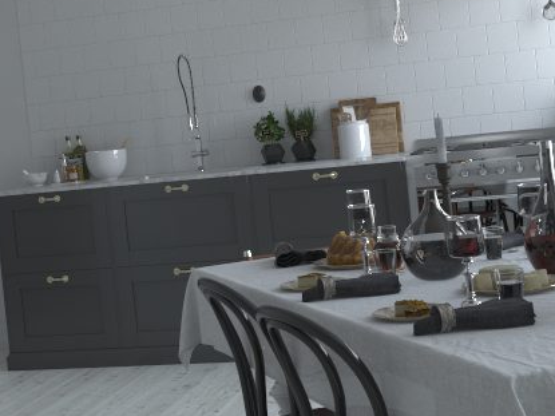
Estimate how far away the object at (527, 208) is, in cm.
340.5
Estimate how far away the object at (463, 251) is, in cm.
270.7
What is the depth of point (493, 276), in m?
2.94
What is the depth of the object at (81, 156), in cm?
729.5
